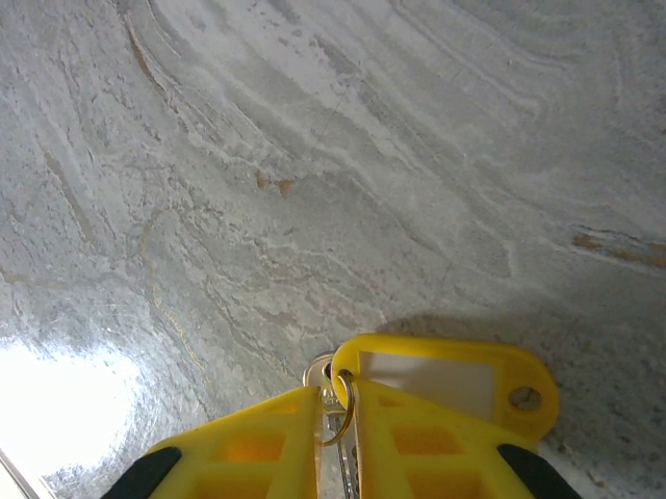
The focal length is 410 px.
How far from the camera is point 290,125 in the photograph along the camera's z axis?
0.330 ft

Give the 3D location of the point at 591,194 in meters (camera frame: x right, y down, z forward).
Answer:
(0.047, -0.010, 0.074)

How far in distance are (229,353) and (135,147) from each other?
70mm

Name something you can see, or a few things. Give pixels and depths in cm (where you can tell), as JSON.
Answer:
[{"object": "silvery key", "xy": [323, 374], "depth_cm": 10.4}, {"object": "small ring", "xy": [350, 411]}, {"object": "yellow tag", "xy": [447, 374], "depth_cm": 8.7}]

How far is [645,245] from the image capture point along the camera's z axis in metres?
0.071

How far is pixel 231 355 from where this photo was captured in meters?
0.117

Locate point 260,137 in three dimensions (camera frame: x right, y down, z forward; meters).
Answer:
(-0.019, -0.029, 0.105)

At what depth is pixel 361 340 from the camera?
0.096m

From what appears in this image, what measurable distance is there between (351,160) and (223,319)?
0.059 m

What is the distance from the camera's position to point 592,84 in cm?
7.2

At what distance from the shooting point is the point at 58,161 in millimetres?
144

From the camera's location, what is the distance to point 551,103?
2.96 inches

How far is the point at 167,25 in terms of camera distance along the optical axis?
0.115 meters

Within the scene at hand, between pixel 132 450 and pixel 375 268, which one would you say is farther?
pixel 132 450

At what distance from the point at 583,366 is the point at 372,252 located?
0.048 metres

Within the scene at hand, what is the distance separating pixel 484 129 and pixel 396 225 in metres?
0.027

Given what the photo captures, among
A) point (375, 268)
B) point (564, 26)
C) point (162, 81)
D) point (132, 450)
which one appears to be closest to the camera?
point (564, 26)

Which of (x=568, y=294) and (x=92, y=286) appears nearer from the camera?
(x=568, y=294)
